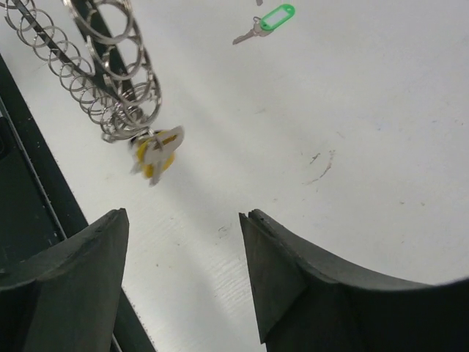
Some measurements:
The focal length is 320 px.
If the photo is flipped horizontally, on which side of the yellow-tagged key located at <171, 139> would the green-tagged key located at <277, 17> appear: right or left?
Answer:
left
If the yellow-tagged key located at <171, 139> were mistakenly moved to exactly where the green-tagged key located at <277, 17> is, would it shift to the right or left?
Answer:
right
